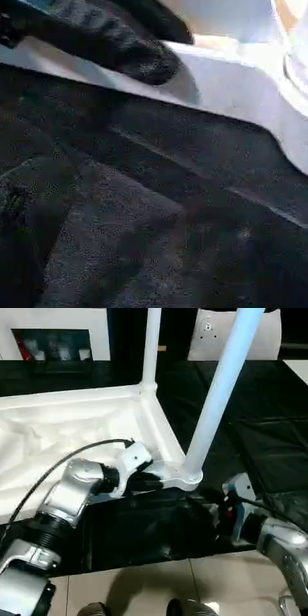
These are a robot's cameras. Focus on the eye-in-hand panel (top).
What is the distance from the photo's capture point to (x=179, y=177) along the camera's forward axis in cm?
20.0

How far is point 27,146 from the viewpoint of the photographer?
236 millimetres

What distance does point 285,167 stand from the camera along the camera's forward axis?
190 millimetres

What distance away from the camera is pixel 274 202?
18.0cm

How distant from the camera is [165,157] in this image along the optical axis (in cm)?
20.9

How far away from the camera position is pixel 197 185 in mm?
194

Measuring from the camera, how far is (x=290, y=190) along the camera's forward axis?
182 millimetres

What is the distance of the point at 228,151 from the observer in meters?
0.203
